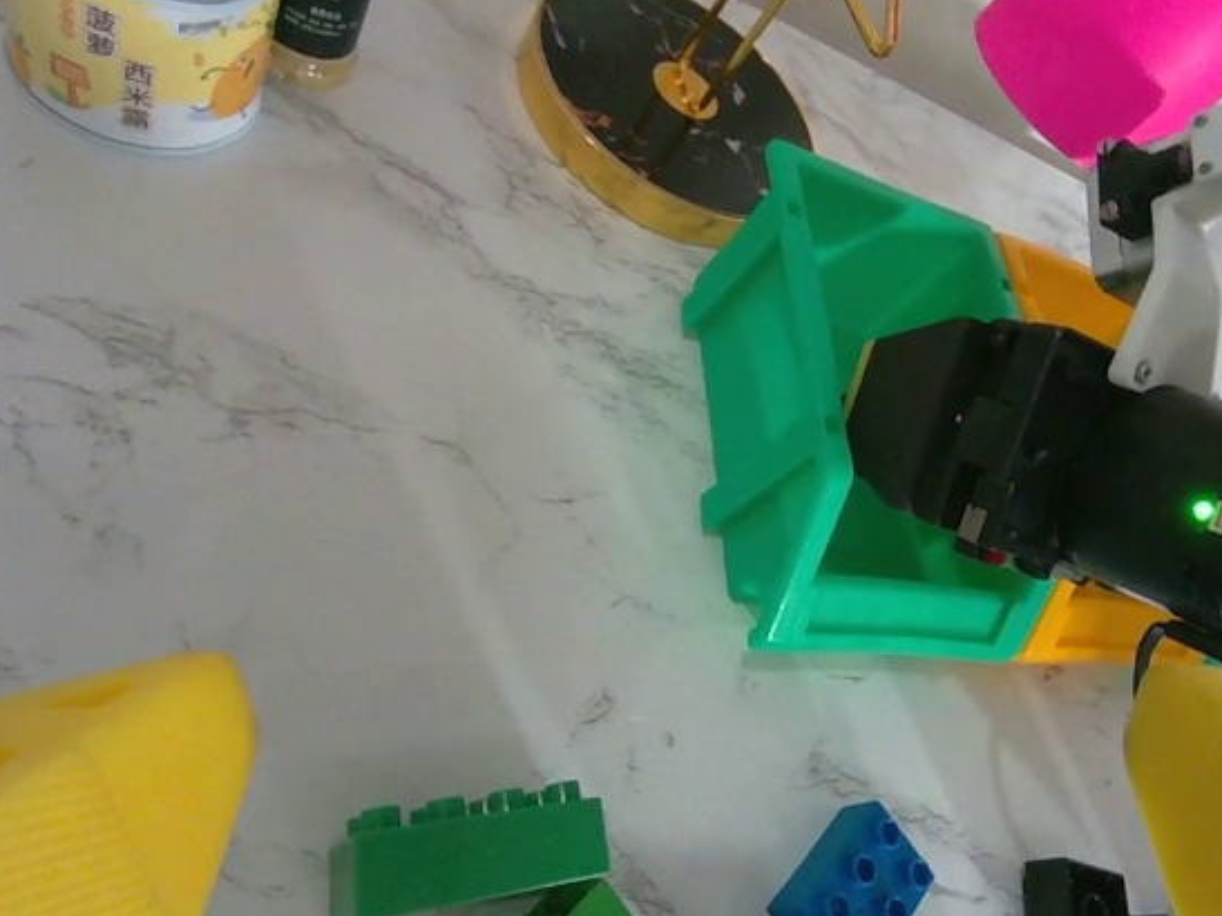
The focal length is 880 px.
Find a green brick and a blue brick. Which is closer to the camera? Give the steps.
Green brick: at (508, 843), depth ≈ 21.5 cm
Blue brick: at (858, 883), depth ≈ 26.7 cm
Depths: 21.5 < 26.7
Closer to the camera: green brick
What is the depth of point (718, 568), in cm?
32.4
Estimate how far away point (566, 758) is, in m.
0.263
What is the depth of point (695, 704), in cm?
29.3
